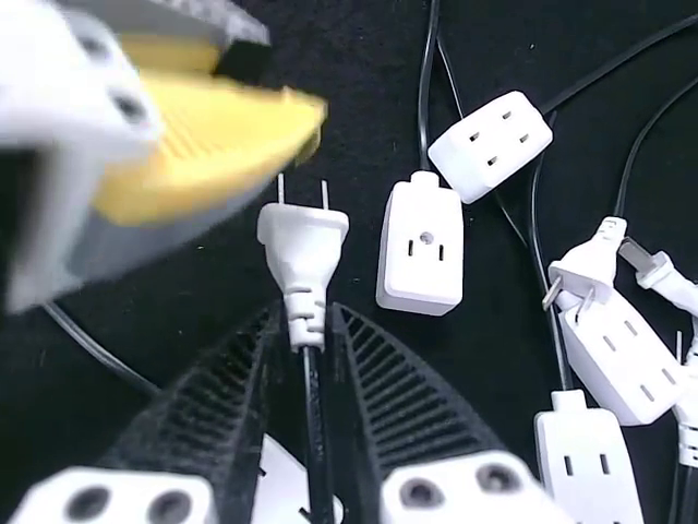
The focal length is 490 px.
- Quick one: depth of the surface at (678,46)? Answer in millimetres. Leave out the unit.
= 259
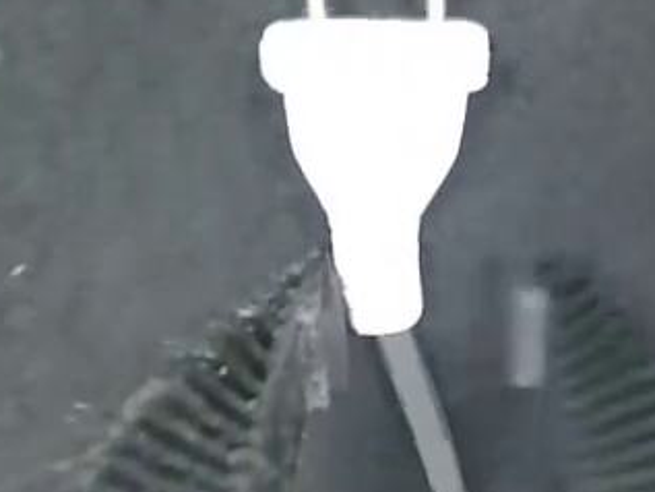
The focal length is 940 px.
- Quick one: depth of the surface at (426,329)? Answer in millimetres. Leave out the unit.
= 127
